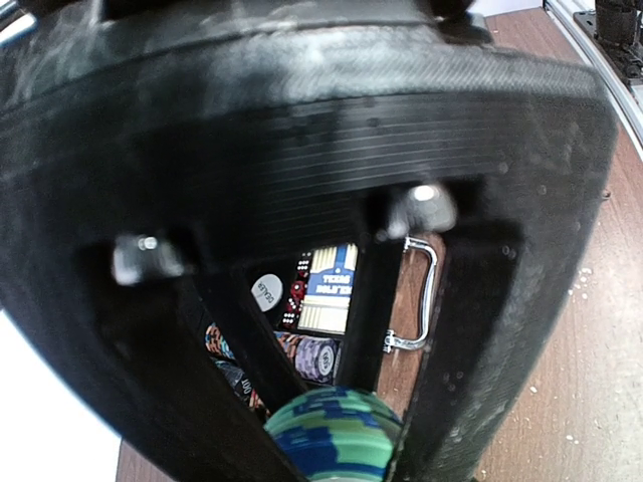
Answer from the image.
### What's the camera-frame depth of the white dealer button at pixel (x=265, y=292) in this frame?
38.6 cm.

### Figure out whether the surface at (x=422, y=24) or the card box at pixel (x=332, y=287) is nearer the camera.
The surface at (x=422, y=24).

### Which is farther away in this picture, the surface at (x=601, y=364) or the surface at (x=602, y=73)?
The surface at (x=602, y=73).

